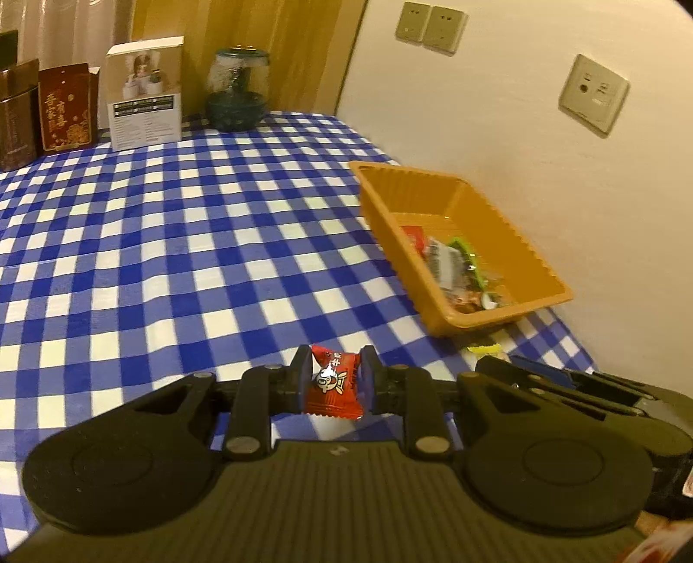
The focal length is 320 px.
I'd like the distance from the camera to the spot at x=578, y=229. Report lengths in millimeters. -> The z-distance from the camera to the spot at x=578, y=229 is 343 mm.
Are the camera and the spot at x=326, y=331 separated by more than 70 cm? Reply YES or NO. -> NO
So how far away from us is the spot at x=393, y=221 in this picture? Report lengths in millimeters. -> In this image, the depth of the spot at x=393, y=221 is roughly 326 mm.
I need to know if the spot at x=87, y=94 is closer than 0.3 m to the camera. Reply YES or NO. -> NO
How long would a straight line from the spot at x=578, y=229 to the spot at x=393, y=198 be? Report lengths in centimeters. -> A straight line from the spot at x=578, y=229 to the spot at x=393, y=198 would be 27.1 cm long.
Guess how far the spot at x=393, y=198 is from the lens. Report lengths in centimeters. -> The camera is separated from the spot at x=393, y=198 by 45.3 cm.
